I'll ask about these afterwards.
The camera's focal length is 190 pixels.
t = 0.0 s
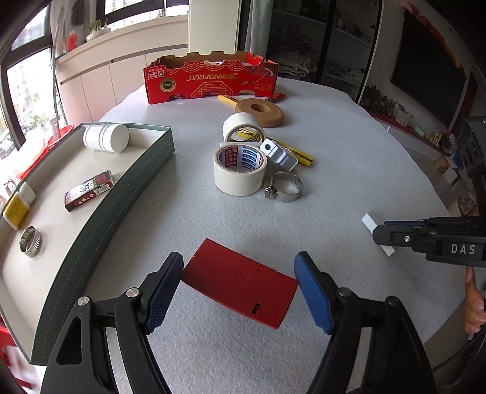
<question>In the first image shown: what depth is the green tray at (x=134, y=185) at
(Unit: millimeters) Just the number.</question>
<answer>160</answer>
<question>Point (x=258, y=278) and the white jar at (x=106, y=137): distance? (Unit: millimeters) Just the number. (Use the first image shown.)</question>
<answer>233</answer>
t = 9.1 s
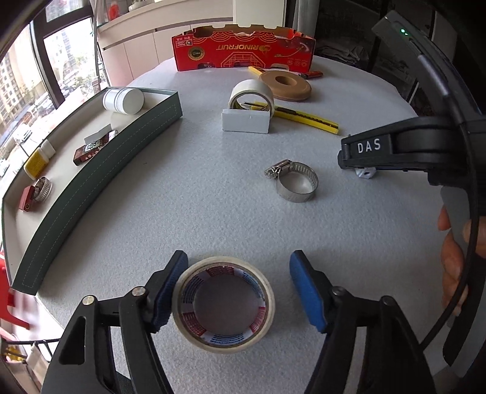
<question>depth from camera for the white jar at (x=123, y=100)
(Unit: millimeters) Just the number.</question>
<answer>182</answer>
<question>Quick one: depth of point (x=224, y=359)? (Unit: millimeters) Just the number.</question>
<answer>87</answer>
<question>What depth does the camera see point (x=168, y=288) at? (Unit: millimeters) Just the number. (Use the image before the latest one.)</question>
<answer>86</answer>
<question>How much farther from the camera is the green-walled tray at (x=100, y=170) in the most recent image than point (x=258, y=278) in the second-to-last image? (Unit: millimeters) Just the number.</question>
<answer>35</answer>
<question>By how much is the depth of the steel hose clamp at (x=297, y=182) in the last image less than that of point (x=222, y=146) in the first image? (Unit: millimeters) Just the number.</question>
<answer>44</answer>
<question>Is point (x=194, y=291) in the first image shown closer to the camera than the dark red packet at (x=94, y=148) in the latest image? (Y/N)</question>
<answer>Y.</answer>
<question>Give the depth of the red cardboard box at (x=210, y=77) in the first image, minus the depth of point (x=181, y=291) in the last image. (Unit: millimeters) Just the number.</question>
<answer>232</answer>
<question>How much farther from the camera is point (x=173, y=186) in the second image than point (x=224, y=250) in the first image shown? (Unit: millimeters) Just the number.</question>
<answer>38</answer>
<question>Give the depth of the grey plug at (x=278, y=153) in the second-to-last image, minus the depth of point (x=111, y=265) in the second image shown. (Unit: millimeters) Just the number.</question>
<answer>62</answer>
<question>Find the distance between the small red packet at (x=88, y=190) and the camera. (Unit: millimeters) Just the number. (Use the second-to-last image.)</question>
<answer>153</answer>
